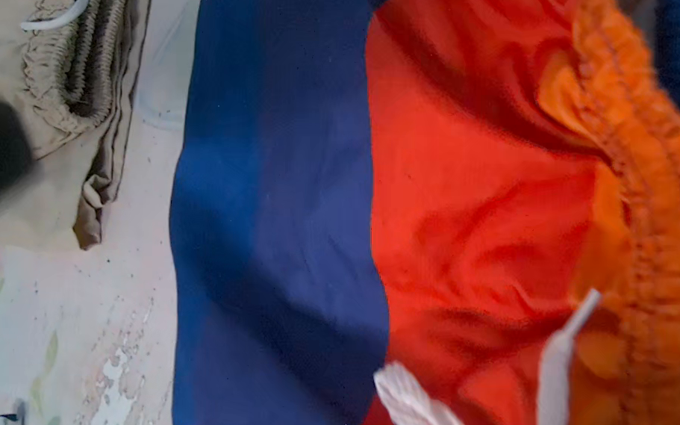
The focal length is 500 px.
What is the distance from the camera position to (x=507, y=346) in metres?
0.132

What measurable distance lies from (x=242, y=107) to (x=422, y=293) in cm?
11.2

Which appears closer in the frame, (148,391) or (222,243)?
(222,243)

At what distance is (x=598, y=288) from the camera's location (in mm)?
117

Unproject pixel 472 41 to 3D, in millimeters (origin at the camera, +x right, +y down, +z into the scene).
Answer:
(40, -47, 150)

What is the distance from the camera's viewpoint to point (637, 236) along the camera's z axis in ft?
0.345

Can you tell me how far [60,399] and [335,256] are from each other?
1.020ft

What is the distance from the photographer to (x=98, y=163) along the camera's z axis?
405 millimetres

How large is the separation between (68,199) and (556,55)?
14.49 inches

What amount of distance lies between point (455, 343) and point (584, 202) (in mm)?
54

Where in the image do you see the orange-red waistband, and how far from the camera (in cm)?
(667,206), 10.0 cm

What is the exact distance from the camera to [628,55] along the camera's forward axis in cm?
10.5

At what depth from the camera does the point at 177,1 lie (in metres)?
0.383

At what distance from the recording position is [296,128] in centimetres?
19.8

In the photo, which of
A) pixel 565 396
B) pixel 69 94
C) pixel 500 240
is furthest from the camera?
pixel 69 94

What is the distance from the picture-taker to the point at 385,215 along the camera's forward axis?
0.533ft

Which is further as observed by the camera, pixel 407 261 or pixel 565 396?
pixel 407 261

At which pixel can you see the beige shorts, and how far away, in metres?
[40, 34], 0.404 metres

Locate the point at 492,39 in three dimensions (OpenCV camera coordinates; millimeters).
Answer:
(46, -47, 147)
